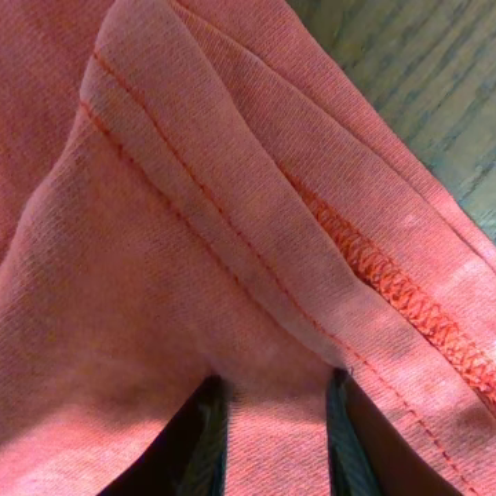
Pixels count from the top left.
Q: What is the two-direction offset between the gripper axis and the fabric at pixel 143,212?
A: left 2.5 cm, then up 4.1 cm
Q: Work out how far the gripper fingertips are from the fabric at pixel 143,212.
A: around 4.9 cm
